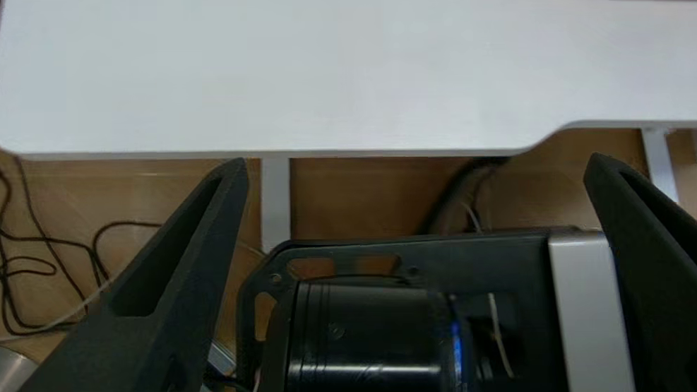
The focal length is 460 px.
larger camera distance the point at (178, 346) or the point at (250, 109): The point at (250, 109).
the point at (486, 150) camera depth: 35.4 cm.
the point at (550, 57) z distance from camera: 37.5 cm.
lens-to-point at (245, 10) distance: 37.1 cm.
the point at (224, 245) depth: 10.7 cm.
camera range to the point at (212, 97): 35.2 cm.
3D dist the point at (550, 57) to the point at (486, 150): 10.7 cm.
